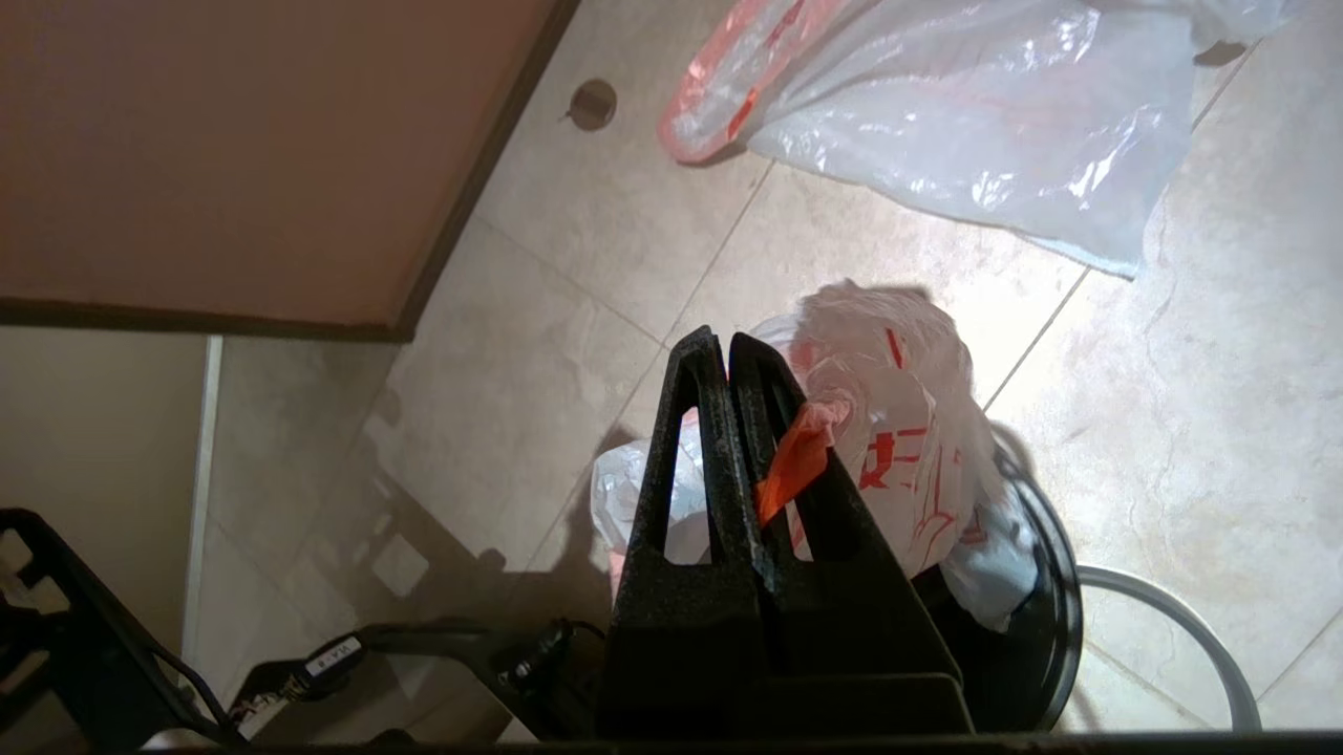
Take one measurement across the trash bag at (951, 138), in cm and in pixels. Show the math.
True size ≈ 46.5 cm
Opposite edges: (660, 138), (1189, 138)
Size in the image = 1189 - 660 = 529 px
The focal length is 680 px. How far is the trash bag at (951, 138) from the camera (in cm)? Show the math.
Depth = focal length · true size / size in the image = 680 · 46.5 / 529 = 59.8 cm
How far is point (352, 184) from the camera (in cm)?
68.2
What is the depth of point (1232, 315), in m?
0.56
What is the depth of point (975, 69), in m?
0.60
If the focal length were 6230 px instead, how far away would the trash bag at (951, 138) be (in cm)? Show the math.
Depth = focal length · true size / size in the image = 6230 · 46.5 / 529 = 547.6 cm
